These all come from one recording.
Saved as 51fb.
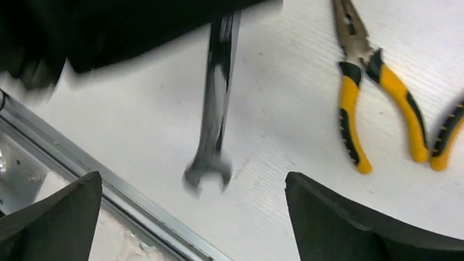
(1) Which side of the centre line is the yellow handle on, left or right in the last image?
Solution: right
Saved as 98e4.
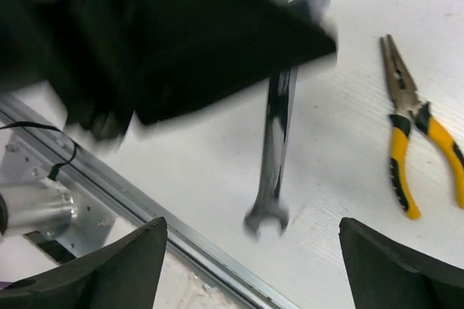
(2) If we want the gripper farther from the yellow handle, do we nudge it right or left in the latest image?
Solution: left
